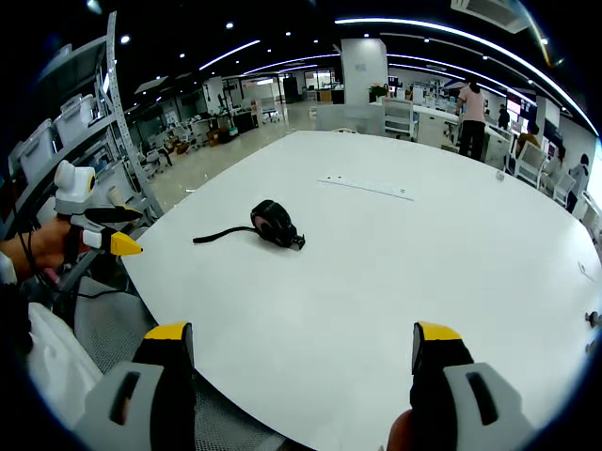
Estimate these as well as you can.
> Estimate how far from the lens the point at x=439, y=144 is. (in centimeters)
263.2
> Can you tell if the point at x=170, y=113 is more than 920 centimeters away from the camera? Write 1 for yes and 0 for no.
0
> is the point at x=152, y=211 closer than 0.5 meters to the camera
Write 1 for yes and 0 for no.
0
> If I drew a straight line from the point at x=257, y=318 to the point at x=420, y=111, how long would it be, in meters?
3.715
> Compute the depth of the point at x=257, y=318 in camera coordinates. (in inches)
11.6
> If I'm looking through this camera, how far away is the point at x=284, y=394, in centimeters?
20.2
